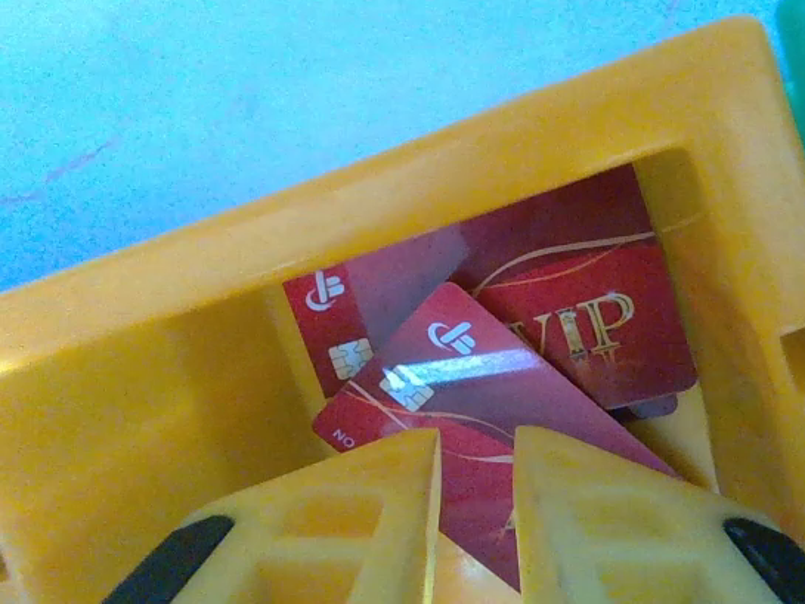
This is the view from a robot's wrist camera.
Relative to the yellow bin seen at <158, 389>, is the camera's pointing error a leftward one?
no
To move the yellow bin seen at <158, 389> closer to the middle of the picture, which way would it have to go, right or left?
right
